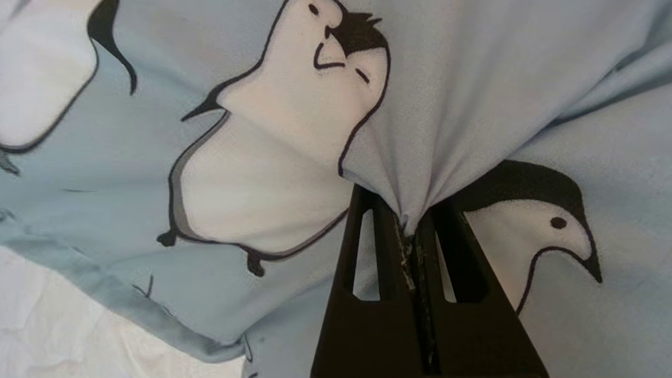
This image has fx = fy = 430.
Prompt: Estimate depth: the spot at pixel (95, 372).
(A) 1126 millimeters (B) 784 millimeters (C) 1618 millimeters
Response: B

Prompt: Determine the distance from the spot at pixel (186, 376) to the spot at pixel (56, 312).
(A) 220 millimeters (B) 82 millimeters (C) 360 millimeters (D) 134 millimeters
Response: C

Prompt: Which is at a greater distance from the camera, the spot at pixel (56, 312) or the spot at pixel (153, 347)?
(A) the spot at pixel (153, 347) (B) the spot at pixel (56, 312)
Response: B

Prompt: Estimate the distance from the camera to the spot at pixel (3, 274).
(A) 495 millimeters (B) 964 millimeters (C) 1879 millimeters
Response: B

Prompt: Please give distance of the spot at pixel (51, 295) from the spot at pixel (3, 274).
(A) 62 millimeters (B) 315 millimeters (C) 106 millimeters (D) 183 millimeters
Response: D

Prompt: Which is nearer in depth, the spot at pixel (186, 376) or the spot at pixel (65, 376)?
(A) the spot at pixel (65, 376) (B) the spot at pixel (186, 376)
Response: B

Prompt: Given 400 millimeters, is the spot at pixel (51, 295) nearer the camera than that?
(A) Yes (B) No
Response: B

